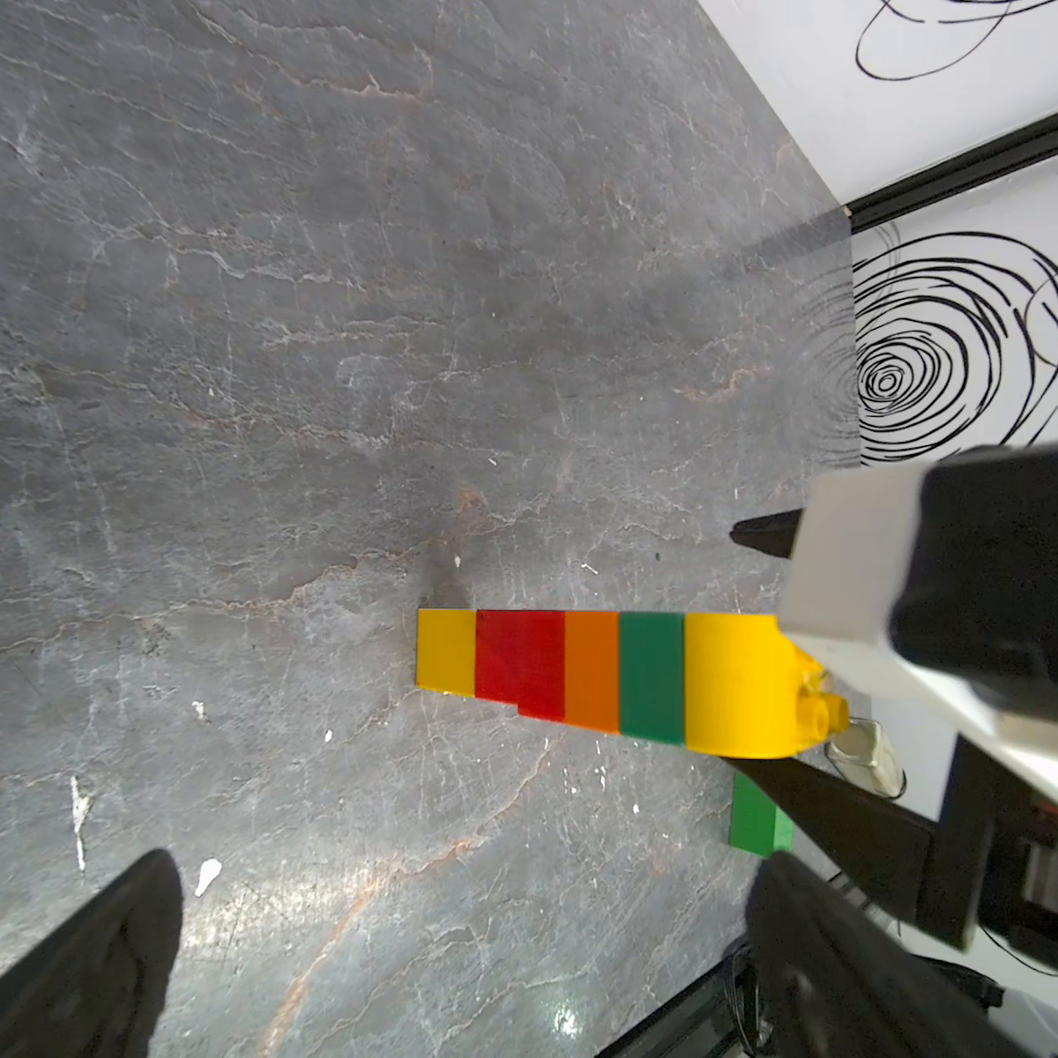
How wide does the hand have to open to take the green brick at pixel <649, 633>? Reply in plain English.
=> In reality, the green brick at pixel <649, 633> is 0.017 meters wide.
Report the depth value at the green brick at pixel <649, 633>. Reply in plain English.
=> The estimated depth of the green brick at pixel <649, 633> from the camera is 0.155 meters.
